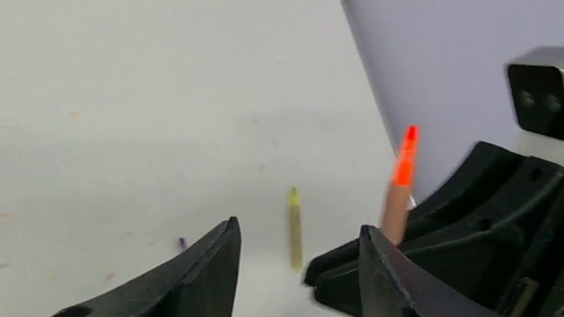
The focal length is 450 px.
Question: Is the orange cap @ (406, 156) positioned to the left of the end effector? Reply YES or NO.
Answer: NO

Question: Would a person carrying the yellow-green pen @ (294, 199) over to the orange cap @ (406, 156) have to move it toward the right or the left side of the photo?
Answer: right

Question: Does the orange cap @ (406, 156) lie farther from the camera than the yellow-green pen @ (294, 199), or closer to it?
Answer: closer

